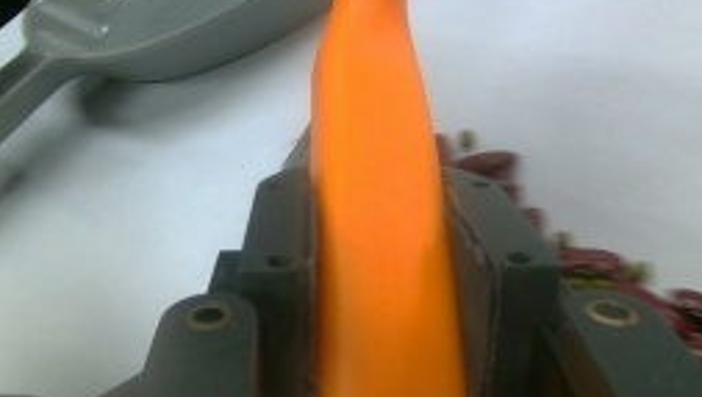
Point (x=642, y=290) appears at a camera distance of 13.3 centimetres.
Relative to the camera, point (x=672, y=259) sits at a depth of 13.5 centimetres.
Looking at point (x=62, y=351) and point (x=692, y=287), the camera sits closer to point (x=692, y=287).
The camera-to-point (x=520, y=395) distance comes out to 7.8 centimetres.
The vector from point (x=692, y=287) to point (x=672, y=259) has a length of 0.7 centimetres.
